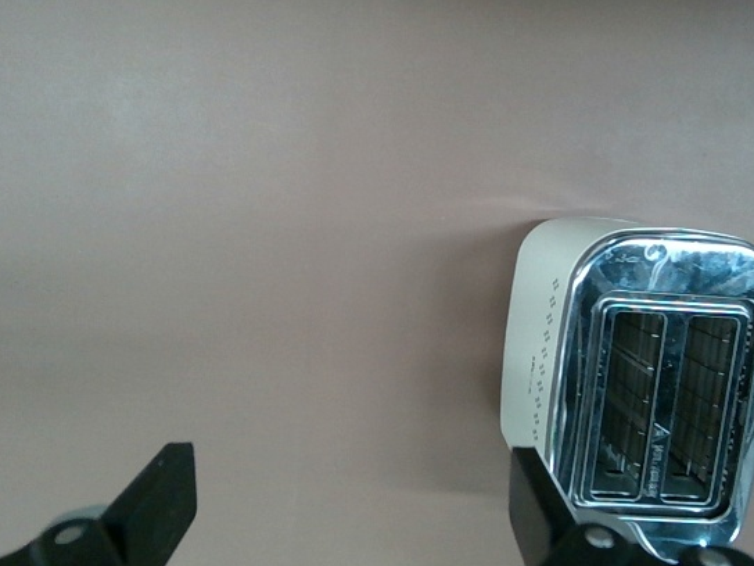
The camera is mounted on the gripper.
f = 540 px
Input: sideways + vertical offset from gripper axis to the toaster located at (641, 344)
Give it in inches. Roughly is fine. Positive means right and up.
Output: +8, -1
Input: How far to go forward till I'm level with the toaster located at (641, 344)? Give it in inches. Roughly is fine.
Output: 9
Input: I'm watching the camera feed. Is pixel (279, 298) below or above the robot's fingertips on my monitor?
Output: above
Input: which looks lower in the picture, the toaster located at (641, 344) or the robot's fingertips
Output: the robot's fingertips
